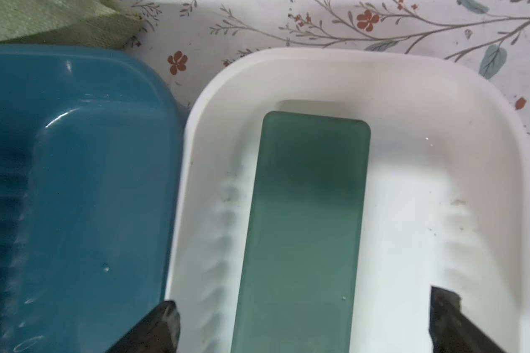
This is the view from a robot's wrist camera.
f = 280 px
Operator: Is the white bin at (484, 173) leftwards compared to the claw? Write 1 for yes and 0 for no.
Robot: 0
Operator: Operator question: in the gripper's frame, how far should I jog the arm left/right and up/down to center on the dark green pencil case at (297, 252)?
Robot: Shift 0.2 in to the left and 1.3 in down.
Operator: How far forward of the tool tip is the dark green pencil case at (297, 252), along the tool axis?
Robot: 2.5 in forward.
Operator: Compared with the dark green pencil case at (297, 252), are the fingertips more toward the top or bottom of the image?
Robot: The fingertips are closer to the bottom edge than the dark green pencil case at (297, 252).
